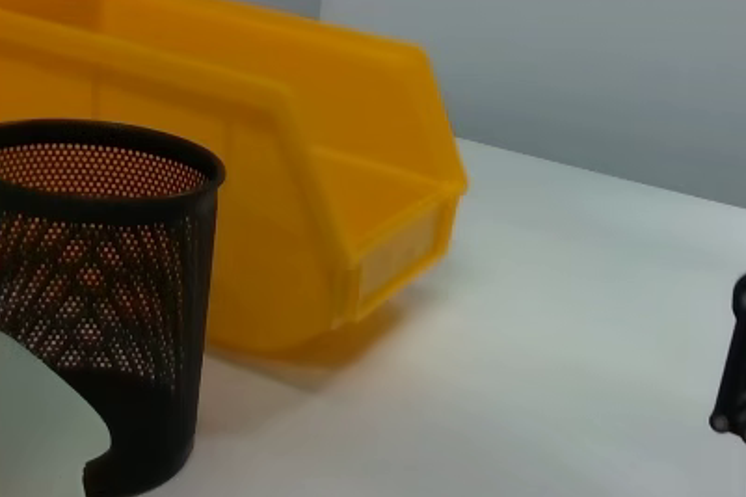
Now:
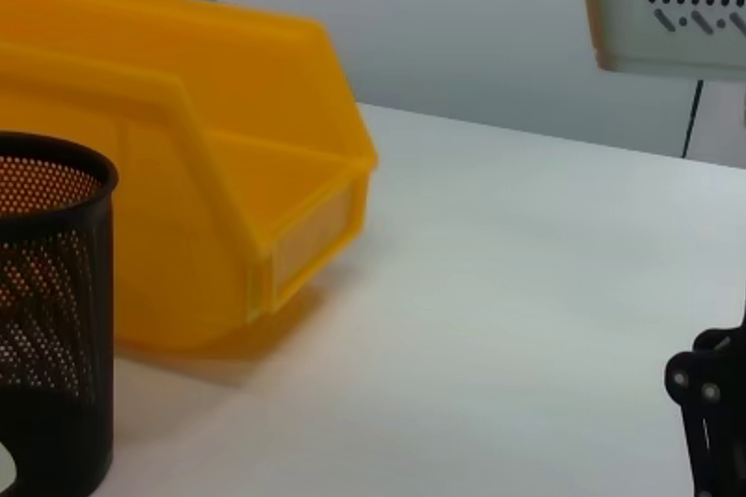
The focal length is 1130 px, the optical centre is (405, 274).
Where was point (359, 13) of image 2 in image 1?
[456, 48]
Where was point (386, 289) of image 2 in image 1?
[465, 312]
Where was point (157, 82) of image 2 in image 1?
[267, 89]
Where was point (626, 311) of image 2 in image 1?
[704, 355]
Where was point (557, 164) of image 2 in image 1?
[642, 208]
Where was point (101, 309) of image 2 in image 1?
[198, 299]
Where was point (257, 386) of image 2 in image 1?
[335, 392]
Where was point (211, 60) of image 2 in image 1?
[315, 76]
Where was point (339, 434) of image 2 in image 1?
[412, 445]
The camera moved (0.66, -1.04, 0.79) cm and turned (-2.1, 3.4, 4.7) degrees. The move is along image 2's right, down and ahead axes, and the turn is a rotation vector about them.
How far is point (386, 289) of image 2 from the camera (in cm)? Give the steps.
Same point in image 1: (465, 312)
Lens distortion: small
Without the rotation = (465, 312) rotated by (2.1, -3.4, -4.7) degrees = (399, 268)
Disparity in y = 268 − 289 = -21 px
Pixels from centre = 268 − 274 = -6 px
Depth = (focal length × move down − pixels from centre × move ahead) / disparity = (1130 × (-1.04) − (-6) × 0.79) / (-21) = (-1175.2 − (-4.74)) / (-21) = -1170.46 / (-21) = 55.7 cm
